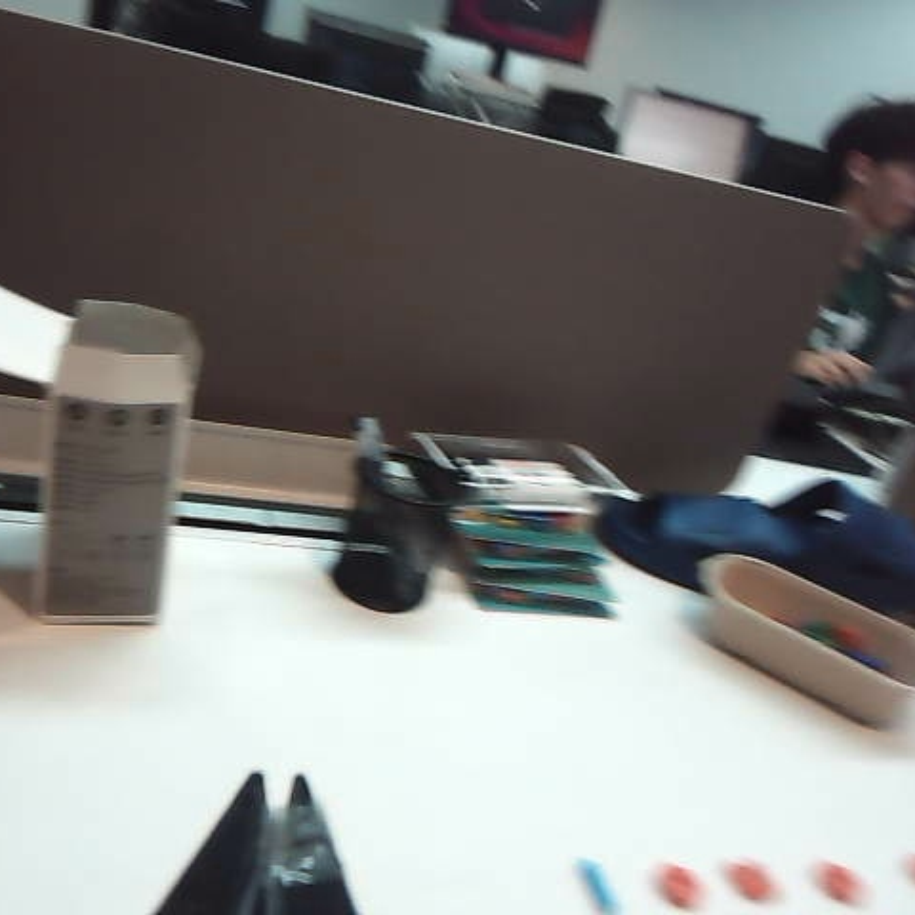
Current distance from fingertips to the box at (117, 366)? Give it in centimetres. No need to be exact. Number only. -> 43
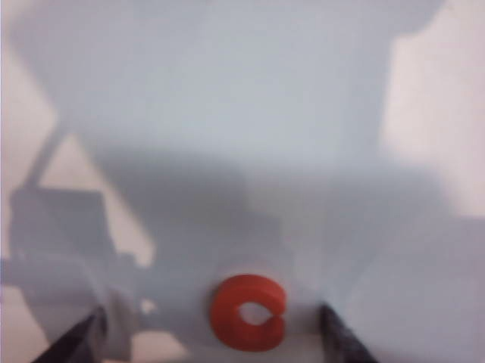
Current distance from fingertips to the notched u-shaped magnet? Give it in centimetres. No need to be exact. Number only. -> 1
